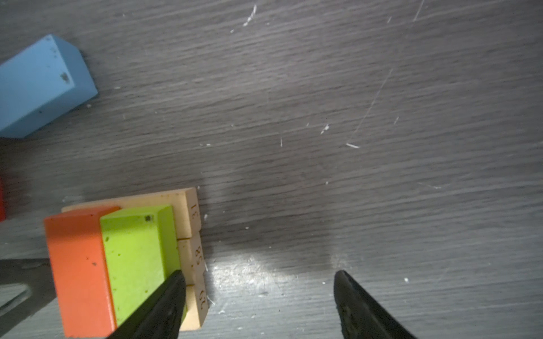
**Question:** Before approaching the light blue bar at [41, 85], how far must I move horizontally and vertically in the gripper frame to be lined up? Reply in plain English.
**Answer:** To line the gripper up with the light blue bar at [41, 85] in its own frame, it should move 0.119 m to the left and 0.080 m up.

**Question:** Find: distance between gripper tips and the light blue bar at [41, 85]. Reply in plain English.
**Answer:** The light blue bar at [41, 85] is located 0.152 m from the end effector's fingertips.

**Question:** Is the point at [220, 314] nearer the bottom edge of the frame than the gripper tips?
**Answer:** Yes.

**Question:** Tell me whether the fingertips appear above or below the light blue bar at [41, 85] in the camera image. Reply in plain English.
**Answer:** The fingertips appear below the light blue bar at [41, 85] in the camera image.

